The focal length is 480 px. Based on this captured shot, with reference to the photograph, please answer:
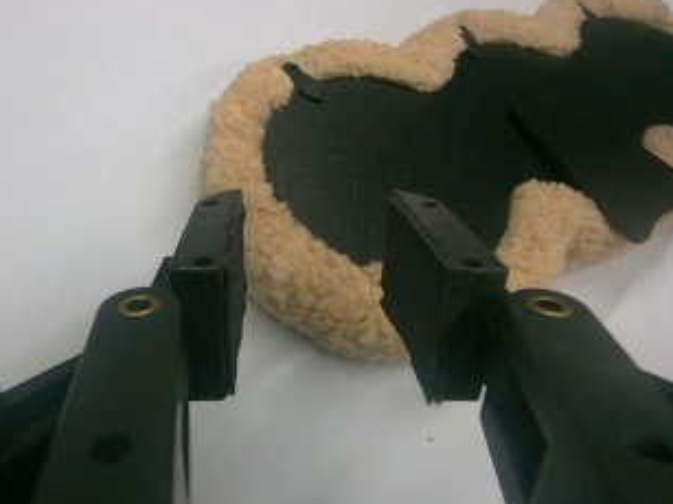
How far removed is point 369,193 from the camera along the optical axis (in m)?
0.169

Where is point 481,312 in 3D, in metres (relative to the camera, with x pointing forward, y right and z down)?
(0.084, 0.024, 0.010)

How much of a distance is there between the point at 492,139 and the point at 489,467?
0.122 m

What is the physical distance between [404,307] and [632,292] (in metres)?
0.160

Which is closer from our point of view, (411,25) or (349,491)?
(349,491)

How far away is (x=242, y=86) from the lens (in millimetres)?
174

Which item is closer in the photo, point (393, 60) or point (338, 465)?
point (338, 465)

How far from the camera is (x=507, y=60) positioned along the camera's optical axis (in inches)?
8.91

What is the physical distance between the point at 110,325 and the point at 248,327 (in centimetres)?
9.1

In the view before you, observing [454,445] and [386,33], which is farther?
[386,33]

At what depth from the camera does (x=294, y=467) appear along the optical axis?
0.454 feet

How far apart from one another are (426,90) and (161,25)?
0.137 meters

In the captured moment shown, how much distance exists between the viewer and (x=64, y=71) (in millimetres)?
197

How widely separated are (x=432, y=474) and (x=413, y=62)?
0.158 metres

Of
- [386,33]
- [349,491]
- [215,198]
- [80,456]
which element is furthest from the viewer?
[386,33]

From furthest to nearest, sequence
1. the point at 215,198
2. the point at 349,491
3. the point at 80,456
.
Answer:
1. the point at 349,491
2. the point at 215,198
3. the point at 80,456

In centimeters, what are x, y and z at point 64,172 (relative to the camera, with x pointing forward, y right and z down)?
(16.9, -10.3, -3.0)

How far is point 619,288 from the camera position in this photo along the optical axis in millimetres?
215

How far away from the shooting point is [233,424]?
139 mm

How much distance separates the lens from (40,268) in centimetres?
14.7

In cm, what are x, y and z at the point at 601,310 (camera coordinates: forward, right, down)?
(20.6, 10.7, 2.4)

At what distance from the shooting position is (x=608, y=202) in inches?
7.49

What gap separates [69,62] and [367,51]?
0.432ft
